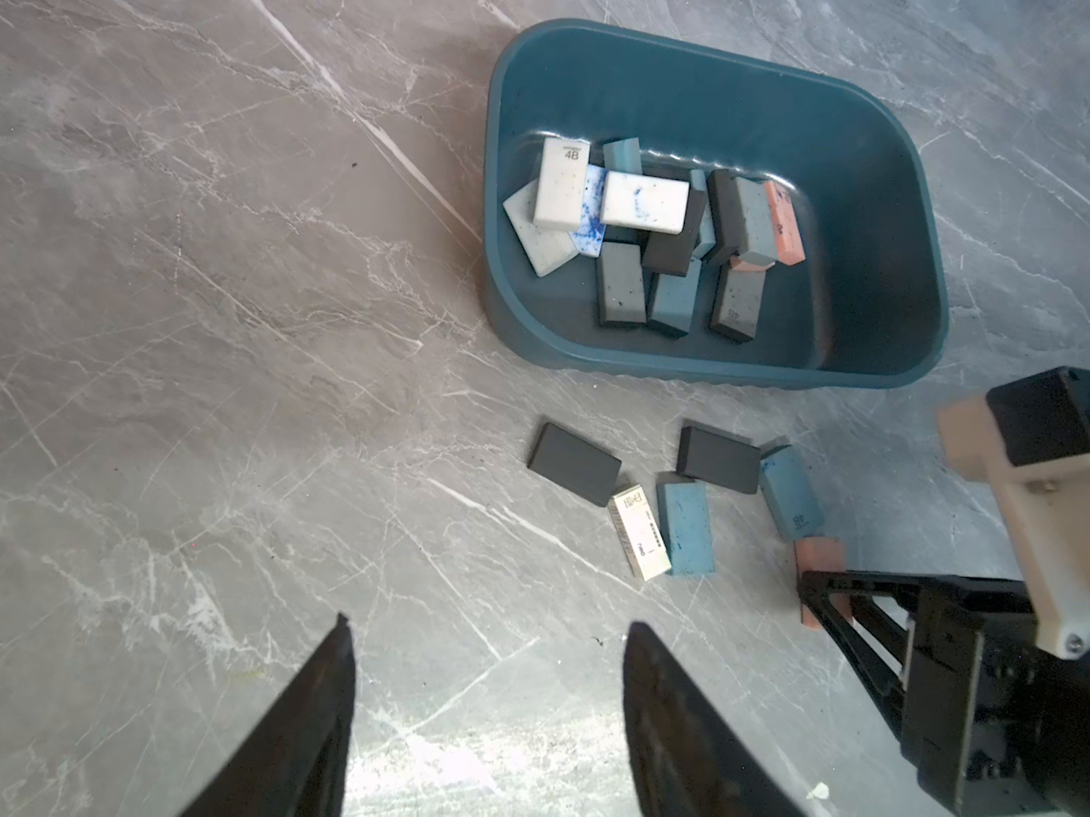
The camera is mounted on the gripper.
How long is the white eraser near (646,201) at its longest point? No need to be exact. Answer in a sentence.

At its longest, the white eraser near (646,201) measures roughly 45 mm.

Do you think the dark grey eraser near (569,460) or the dark teal storage box near (853,316) is closer to the camera? Answer in a sentence.

Depth-wise, of the dark grey eraser near (569,460) and the dark teal storage box near (853,316), the nearer is the dark grey eraser.

depth of the white eraser near (646,201)
No need to be exact. Answer in a sentence.

From where the picture was taken, the white eraser near (646,201) is about 262 mm away.

